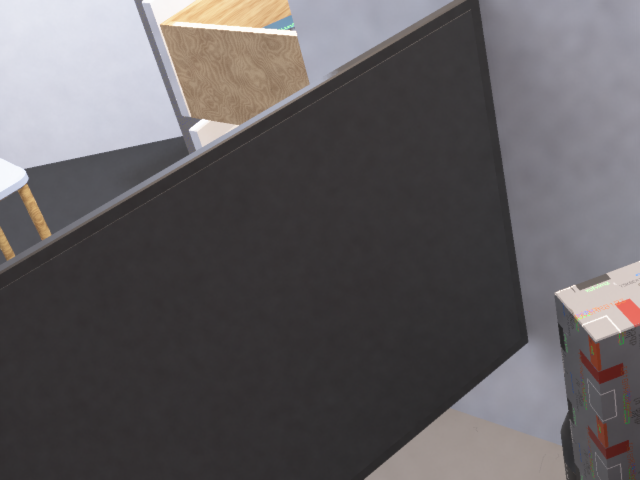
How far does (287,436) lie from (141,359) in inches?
6.04

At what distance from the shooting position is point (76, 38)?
10.462 ft

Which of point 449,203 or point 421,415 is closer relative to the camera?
point 449,203

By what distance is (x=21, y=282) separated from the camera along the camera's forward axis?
527mm

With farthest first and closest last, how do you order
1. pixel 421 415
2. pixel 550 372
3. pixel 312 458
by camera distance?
pixel 550 372 → pixel 421 415 → pixel 312 458

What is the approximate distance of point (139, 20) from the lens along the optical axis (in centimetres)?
315.1

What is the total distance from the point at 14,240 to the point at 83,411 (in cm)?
263.0

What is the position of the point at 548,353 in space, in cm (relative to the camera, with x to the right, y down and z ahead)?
(20.4, 10.1, 85.9)

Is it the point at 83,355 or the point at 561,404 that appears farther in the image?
the point at 561,404

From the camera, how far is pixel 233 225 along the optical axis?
0.606m

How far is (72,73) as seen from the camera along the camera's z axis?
3262 mm

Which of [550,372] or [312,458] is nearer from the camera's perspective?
[312,458]

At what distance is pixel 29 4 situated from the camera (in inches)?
122.92

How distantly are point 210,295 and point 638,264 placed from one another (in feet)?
0.906

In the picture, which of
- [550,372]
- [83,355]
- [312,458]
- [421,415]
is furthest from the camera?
[550,372]

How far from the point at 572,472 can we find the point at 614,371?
19.3 cm

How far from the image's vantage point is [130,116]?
3.355 meters

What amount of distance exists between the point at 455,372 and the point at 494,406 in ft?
0.552

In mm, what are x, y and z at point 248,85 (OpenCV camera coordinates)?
(-68, -147, 918)

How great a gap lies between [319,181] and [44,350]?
0.679ft

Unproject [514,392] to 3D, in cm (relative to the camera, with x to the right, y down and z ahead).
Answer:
(18.6, 14.6, 92.1)

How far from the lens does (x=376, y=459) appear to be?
30.61 inches

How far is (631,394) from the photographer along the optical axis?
609 mm
